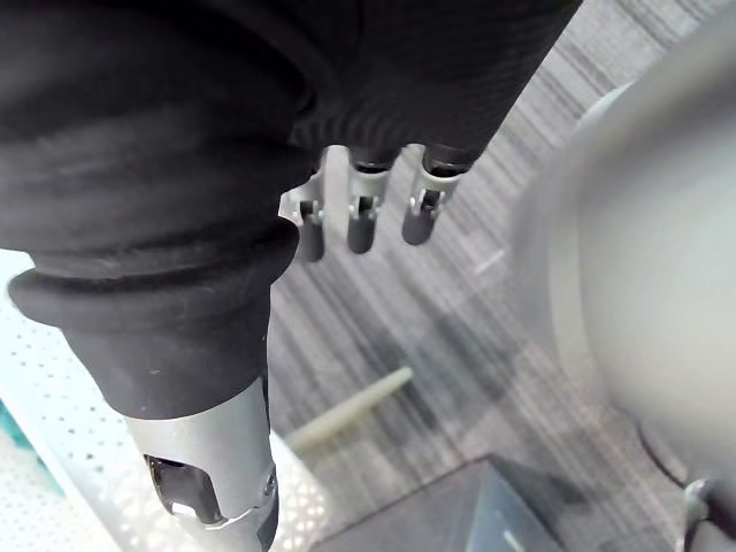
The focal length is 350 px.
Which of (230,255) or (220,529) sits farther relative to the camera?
(220,529)

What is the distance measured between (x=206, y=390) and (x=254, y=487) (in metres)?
0.033

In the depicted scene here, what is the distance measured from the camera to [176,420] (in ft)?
0.215

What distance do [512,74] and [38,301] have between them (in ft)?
0.320

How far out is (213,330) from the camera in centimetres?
6.0

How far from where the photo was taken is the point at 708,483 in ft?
0.657

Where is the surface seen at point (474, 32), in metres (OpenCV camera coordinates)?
(0.020, -0.045, 0.061)

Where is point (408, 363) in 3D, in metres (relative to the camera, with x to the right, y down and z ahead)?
(0.094, 0.143, 0.654)

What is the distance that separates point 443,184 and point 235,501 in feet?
0.424

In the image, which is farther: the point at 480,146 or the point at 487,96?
the point at 480,146

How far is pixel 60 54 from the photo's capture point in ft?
0.110

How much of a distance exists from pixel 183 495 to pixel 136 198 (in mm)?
62

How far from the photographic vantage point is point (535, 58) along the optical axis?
0.074 m

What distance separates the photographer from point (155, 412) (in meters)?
0.064

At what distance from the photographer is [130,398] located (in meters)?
0.063

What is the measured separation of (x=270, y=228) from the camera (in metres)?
0.062

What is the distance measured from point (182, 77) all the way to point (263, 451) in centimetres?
7.7

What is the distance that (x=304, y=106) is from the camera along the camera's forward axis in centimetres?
6.2

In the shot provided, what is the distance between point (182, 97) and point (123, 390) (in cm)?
5.0

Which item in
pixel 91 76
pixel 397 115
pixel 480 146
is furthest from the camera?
pixel 480 146

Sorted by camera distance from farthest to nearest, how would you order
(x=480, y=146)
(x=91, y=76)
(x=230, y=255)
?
(x=480, y=146) → (x=230, y=255) → (x=91, y=76)

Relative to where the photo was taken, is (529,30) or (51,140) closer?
(51,140)

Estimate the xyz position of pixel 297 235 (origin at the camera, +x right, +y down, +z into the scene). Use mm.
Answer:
(-13, -11, 71)
